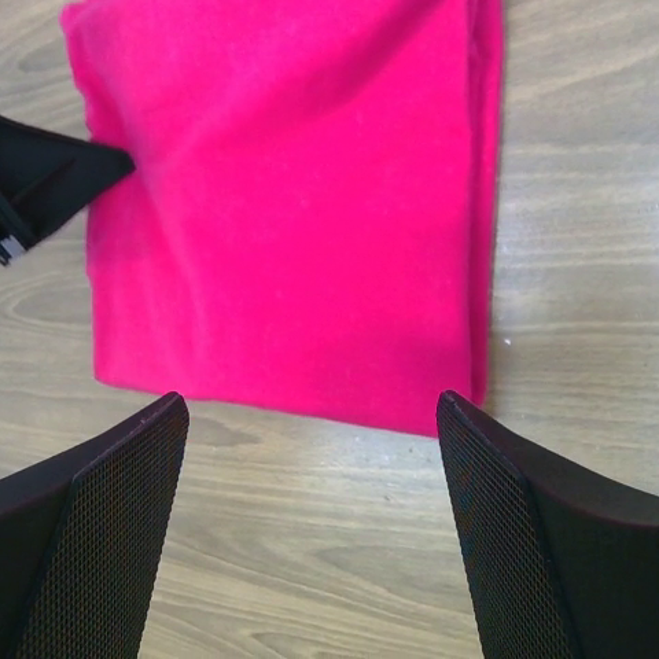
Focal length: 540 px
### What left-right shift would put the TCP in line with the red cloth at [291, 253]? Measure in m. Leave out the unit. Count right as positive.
-0.012

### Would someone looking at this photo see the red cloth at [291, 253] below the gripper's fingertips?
no

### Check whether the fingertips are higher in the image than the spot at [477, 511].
yes

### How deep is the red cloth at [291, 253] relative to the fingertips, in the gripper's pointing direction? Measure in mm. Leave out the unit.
119

